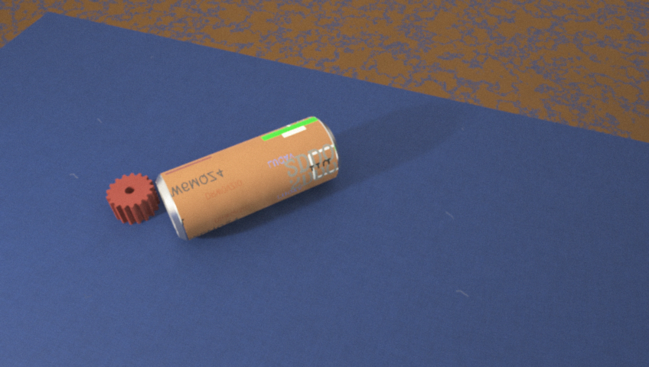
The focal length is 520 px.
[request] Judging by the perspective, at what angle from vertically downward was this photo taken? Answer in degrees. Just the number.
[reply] 41
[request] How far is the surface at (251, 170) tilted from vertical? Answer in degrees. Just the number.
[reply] 58
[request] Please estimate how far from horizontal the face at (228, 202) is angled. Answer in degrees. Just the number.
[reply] 67
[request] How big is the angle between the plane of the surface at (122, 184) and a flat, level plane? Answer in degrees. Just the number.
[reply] 1
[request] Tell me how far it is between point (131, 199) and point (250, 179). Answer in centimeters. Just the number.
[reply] 10
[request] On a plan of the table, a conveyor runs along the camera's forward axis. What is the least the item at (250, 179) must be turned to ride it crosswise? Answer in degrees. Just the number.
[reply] 29
